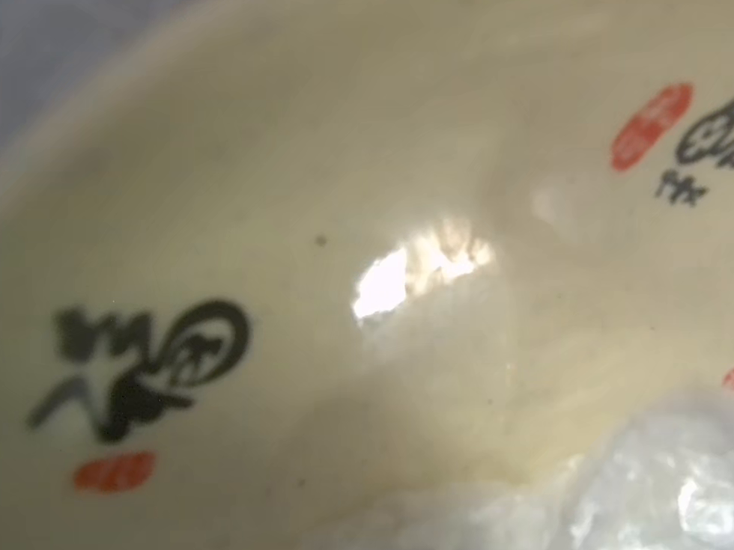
Q1. From this vantage point, how far off is the spot at [114, 379]? A rough figure will do. Reply in plain English.
A1. The spot at [114, 379] sits about 6cm away.

Q2. How far away does the spot at [505, 175] sit from the point where this was shot? A rough figure will do. Reply in plain English.
A2. Maybe 6cm.

Q3. Tell me the distance from the viewpoint to the spot at [446, 253]. A rough figure will do. Reply in plain English.
A3. Estimated at 6cm.

Q4. How far would I have to move to get from the spot at [147, 328] to the spot at [614, 170] in a straight line? A rough figure will do. Reply in plain English.
A4. Just about 6cm.

Q5. How far away from the viewer does the spot at [630, 153] sit? A rough figure will do. Reply in plain English.
A5. 6cm, roughly.

